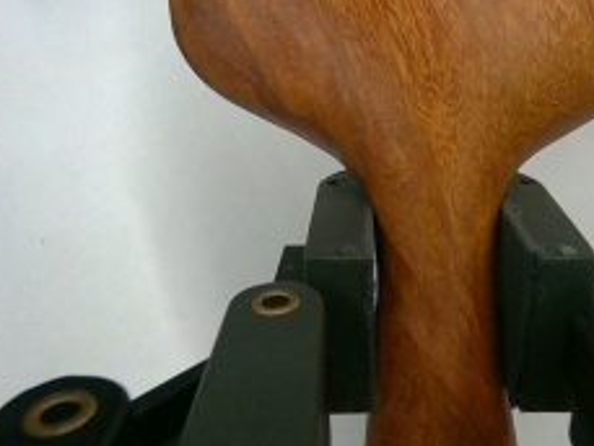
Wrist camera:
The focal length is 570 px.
The surface at <193, 180> vs the surface at <89, 14>: is the first one nearer the camera? (yes/no)
yes

The surface at <66, 76> vs the surface at <426, 22>: is the first one nearer the camera? (yes/no)
no

What's the camera's distance to the surface at <307, 255>?
I'd estimate 7.8 centimeters.

